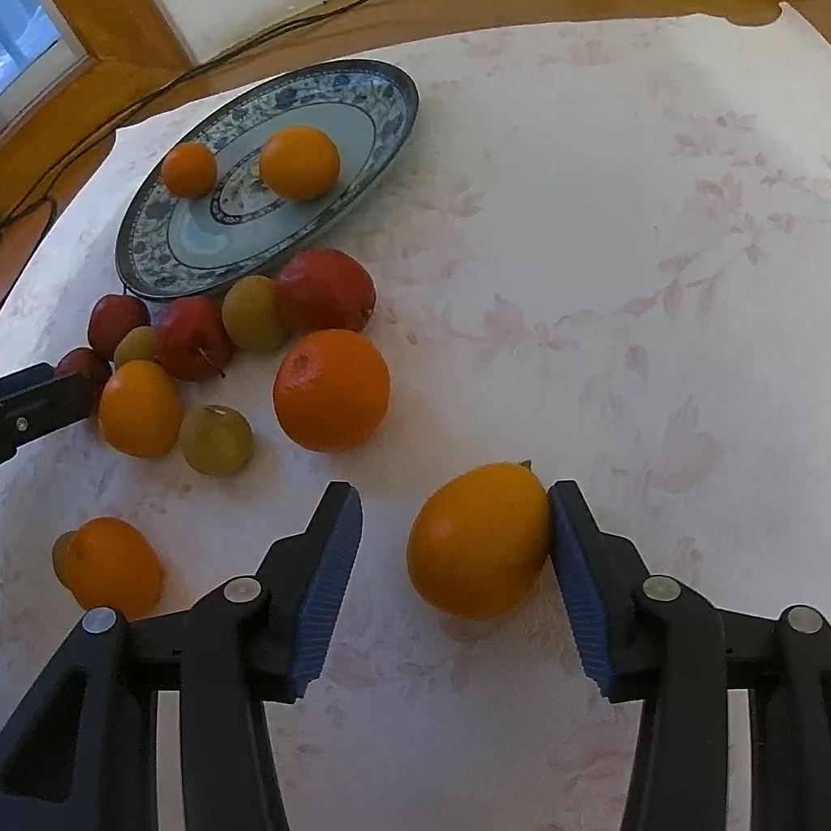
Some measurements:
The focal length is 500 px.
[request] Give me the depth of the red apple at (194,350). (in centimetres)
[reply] Approx. 16.3 cm
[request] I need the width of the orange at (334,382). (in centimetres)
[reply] Approx. 3.3 cm
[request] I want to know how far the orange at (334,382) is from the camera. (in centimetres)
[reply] Approx. 13.1 cm
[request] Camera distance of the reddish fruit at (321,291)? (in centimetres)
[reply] Approx. 15.2 cm
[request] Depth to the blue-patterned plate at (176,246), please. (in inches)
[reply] Approx. 8.8 in
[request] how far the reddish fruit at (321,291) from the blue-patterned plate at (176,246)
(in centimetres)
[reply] Approx. 12.8 cm
